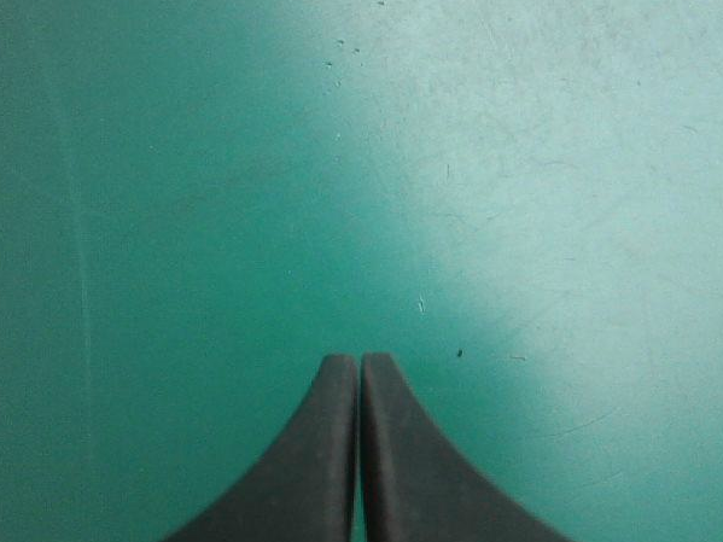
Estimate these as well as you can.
Find the distance between the surface at x=57, y=388 and the camera.
(A) 34 centimetres (B) 16 centimetres (C) 8 centimetres
Answer: (A) 34 centimetres
Length of the straight line joining the surface at x=436, y=6 and the surface at x=57, y=388?
(A) 43 centimetres (B) 29 centimetres
Answer: (B) 29 centimetres
How far off is the surface at x=146, y=299 from whoever took this picture?
(A) 146 centimetres (B) 33 centimetres (C) 69 centimetres (D) 16 centimetres
Answer: (B) 33 centimetres
Between the surface at x=624, y=526 and the surface at x=120, y=490, what's the distance?
(A) 25 centimetres (B) 44 centimetres (C) 14 centimetres
Answer: (A) 25 centimetres
The surface at x=396, y=536 — depth?
(A) 4 centimetres (B) 6 centimetres (C) 11 centimetres (D) 18 centimetres
Answer: (B) 6 centimetres
